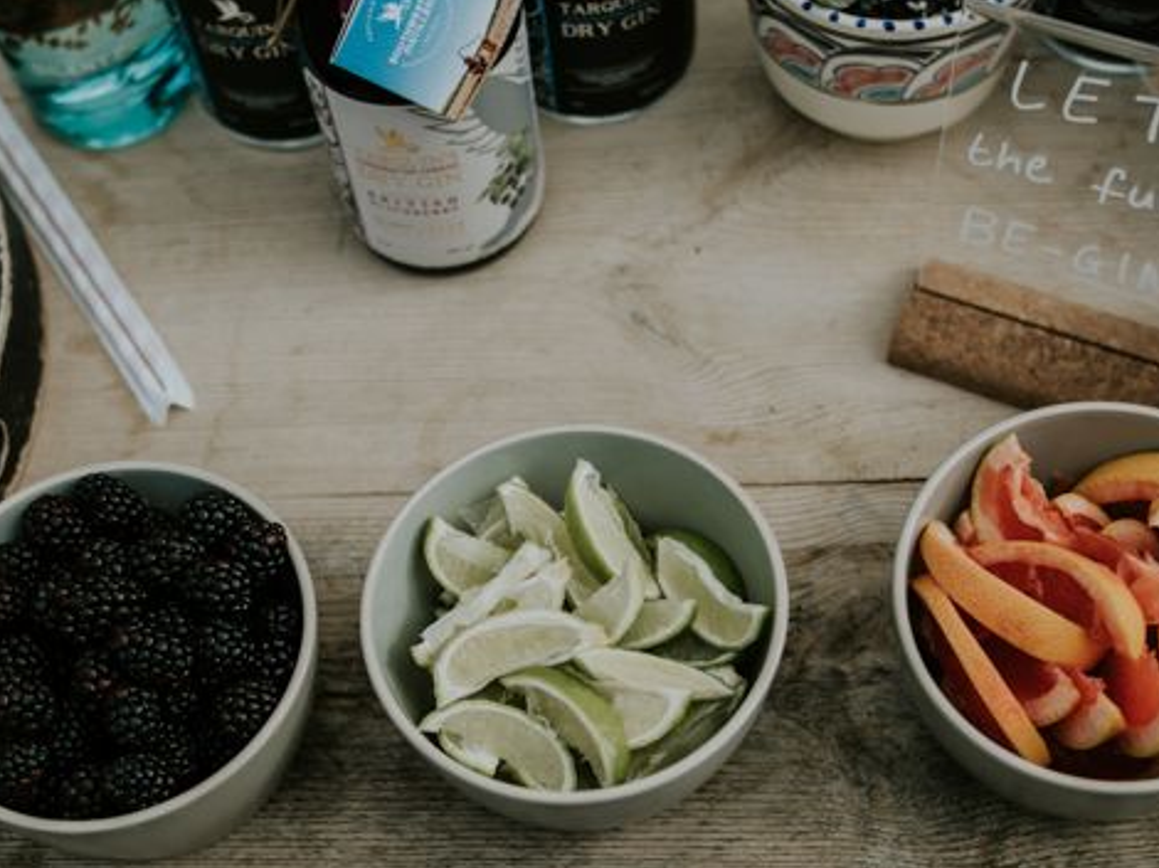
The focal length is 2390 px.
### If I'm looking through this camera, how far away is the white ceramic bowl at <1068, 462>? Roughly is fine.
855mm

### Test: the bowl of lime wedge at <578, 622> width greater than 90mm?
yes

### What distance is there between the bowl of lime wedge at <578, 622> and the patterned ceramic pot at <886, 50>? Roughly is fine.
261mm

